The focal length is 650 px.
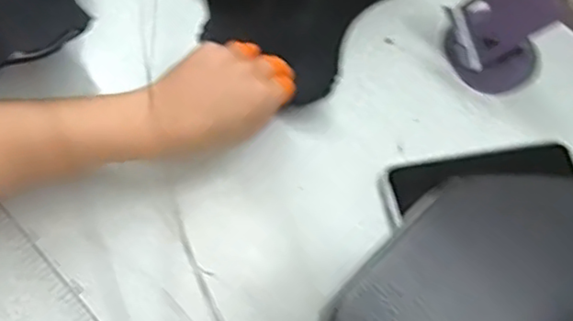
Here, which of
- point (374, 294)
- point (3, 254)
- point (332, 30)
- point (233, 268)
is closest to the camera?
point (374, 294)

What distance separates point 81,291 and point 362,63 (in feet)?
1.00

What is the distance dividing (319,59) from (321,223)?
0.14 m

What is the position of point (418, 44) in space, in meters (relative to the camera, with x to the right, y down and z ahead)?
(0.113, -0.104, 0.609)

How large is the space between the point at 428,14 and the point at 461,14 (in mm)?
48

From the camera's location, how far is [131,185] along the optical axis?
1.652 ft

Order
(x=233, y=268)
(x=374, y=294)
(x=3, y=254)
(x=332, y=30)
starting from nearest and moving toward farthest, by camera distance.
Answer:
1. (x=374, y=294)
2. (x=3, y=254)
3. (x=233, y=268)
4. (x=332, y=30)

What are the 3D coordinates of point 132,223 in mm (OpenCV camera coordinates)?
(-121, 49, 496)

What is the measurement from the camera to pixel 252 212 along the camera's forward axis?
51.9cm

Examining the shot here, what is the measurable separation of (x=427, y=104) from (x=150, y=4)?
25.6 centimetres

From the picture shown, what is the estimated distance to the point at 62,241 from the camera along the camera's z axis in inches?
18.68

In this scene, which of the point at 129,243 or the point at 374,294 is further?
the point at 129,243

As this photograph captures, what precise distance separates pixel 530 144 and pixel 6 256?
1.426ft

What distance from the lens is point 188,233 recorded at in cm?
50.4

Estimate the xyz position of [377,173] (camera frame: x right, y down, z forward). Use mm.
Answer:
(70, 11, 546)

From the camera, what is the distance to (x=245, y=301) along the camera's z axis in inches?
19.64

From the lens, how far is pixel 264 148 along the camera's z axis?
0.54 metres

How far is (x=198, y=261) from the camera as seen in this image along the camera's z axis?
0.50 m

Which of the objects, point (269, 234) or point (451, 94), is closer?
point (269, 234)

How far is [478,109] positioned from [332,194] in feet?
0.52

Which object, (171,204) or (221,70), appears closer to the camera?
(221,70)

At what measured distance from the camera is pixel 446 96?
0.60 m

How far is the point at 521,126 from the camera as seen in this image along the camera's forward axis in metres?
0.59
